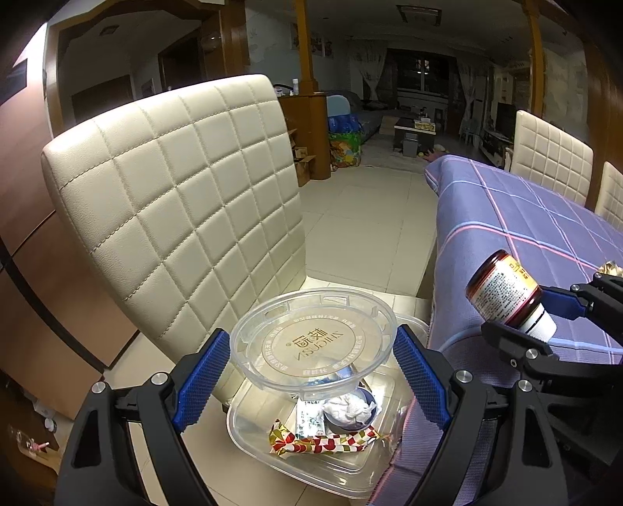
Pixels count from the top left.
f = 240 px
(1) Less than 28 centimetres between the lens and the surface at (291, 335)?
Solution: Yes.
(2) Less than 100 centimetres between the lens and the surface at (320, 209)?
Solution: No.
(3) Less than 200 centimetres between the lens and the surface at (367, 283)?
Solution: Yes.
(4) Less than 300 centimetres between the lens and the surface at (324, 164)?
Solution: Yes.
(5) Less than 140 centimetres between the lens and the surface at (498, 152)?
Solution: No.
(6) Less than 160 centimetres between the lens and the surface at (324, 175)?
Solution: No.
